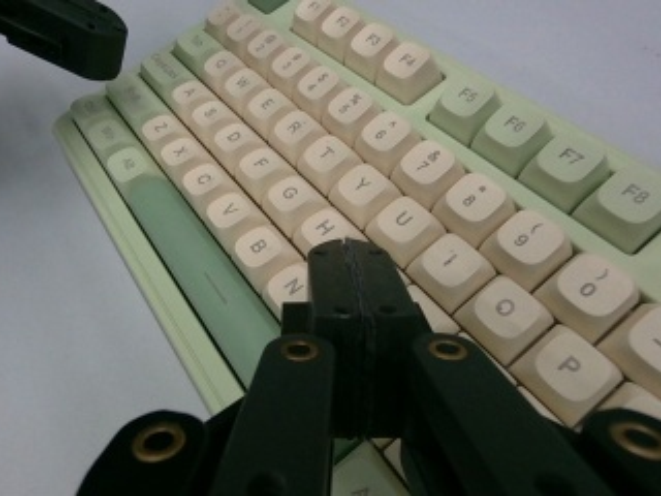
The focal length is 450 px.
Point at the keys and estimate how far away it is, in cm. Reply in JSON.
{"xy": [329, 228], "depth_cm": 13.8}
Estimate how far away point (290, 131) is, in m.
0.163
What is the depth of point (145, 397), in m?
0.151
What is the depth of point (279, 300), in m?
0.129
